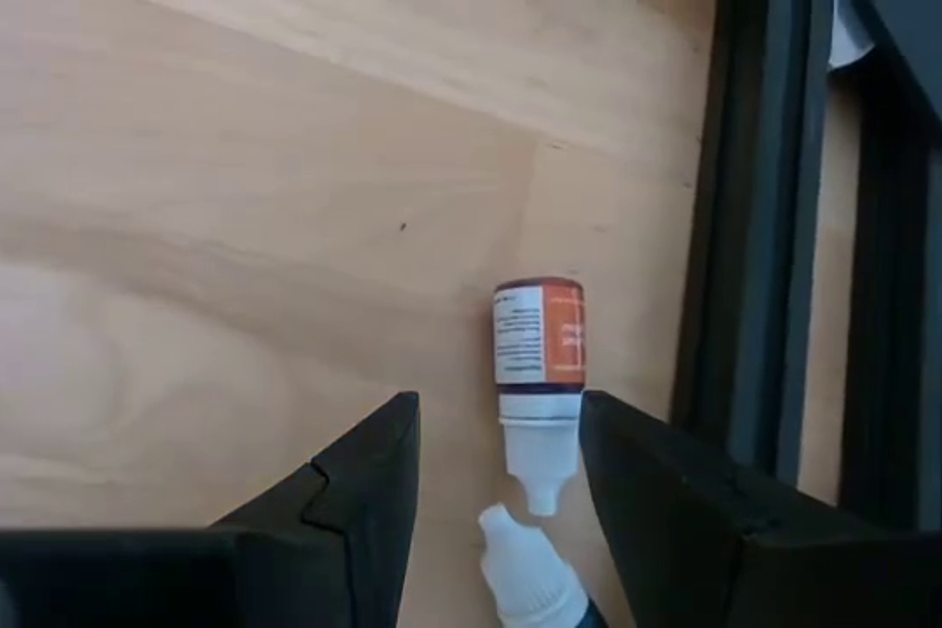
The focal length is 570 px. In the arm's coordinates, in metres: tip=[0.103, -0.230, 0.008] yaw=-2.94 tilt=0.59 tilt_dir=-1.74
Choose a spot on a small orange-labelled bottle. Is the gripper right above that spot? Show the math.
Small orange-labelled bottle: pixel (541, 358)
Going straight down, the gripper lands at: (474, 414)
Offset right in the image: about 0.010 m
Offset up in the image: about 0.011 m
Image right, in the arm's axes = (cos(yaw), sin(yaw)) = (cos(-2.94), sin(-2.94)) = (-0.980, -0.200)
Image up, in the arm's axes = (-sin(yaw), cos(yaw)) = (0.200, -0.980)
Move = offset right * image right + offset up * image up = 0.010 * (-0.980, -0.200) + 0.011 * (0.200, -0.980) = (-0.008, -0.013) m
Target = tip + move = (0.103, -0.230) + (-0.008, -0.013) = (0.095, -0.243) m
Length of the move = sqrt((-0.008)^2 + (-0.013)^2) = 0.015 m
Lined up (within 0.02 m)? 0.015 < 0.02, so yes
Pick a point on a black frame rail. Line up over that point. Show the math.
Black frame rail: pixel (756, 262)
Going straight down, the gripper lands at: (474, 414)
Offset right in the image: about 0.065 m
Offset up in the image: about 0.035 m
Image right, in the arm's axes = (cos(yaw), sin(yaw)) = (cos(-2.94), sin(-2.94)) = (-0.980, -0.200)
Image up, in the arm's axes = (-sin(yaw), cos(yaw)) = (0.200, -0.980)
Move = offset right * image right + offset up * image up = 0.065 * (-0.980, -0.200) + 0.035 * (0.200, -0.980) = (-0.057, -0.047) m
Target = tip + move = (0.103, -0.230) + (-0.057, -0.047) = (0.046, -0.277) m
Length of the move = sqrt((-0.057)^2 + (-0.047)^2) = 0.074 m
Lined up before the move (within 0.02 m)? 0.074 >= 0.02, so no
